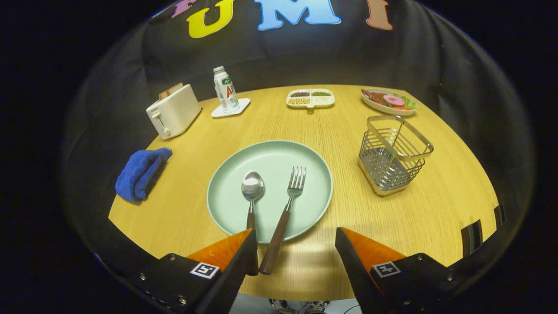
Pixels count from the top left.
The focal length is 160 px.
- Which has more distance from the camera: the surface at (x=338, y=112) or the pale green round plate at (x=271, y=162)?
- the surface at (x=338, y=112)
- Judge whether the surface at (x=176, y=115) lies more than 300 mm away from the camera. Return a boolean.
- true
- Is it the black cloth booth wall at (x=291, y=54) or the white toaster at (x=173, y=111) that's farther from the camera?
- the black cloth booth wall
- What's the camera's distance to the round light-wood counter at (x=419, y=215) (mm)?
- 159 mm
- Compared with the surface at (x=237, y=112), is the surface at (x=284, y=152) farther from the camera? Return a boolean.
- false
